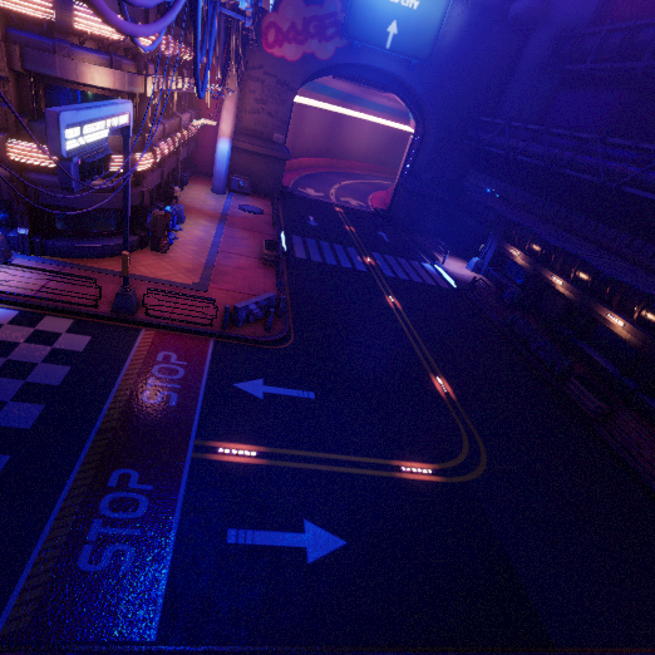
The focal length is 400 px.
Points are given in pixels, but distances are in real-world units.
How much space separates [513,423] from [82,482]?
15.2 meters

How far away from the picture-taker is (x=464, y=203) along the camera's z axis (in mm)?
38947

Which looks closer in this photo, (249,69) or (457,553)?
(457,553)

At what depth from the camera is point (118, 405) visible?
1142 cm

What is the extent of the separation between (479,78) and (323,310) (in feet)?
94.4

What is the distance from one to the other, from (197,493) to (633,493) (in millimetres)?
15007

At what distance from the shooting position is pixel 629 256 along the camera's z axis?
2182 cm

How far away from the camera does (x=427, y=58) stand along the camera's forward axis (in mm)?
34382

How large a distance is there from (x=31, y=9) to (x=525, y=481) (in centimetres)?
2239

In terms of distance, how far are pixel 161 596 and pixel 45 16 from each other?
58.2 feet

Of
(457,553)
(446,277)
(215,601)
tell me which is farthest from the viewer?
(446,277)

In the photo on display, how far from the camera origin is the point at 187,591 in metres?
7.74

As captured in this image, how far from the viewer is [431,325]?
892 inches

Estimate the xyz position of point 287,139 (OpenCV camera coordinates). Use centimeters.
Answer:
(-511, -2321, 5115)

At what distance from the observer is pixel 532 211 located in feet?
96.6

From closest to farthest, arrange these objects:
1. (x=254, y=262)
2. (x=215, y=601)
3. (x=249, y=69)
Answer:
(x=215, y=601)
(x=254, y=262)
(x=249, y=69)

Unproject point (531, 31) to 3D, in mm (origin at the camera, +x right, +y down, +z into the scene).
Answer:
(16380, -23841, 35001)

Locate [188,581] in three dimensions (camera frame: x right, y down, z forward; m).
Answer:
(-2.89, 5.29, 7.91)

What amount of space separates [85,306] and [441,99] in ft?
113

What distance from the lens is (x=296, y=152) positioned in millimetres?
56277

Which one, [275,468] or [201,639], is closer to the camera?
[201,639]

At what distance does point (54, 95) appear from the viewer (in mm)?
15403

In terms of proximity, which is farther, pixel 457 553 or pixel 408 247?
pixel 408 247
